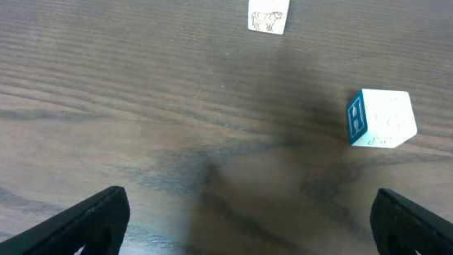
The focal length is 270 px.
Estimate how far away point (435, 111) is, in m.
0.203
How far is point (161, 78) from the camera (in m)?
0.208
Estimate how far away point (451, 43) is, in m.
0.231
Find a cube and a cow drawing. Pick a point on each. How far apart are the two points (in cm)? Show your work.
Cube: pixel (379, 111), depth ≈ 16.5 cm
Cow drawing: pixel (260, 18), depth ≈ 21.4 cm
Difference across the image ≈ 10.3 cm
Depth difference = 21.4 - 16.5 = 4.9 cm
Distance = √(difference across the image² + depth difference²) = √(10.3² + 4.9²) = 11.4 cm
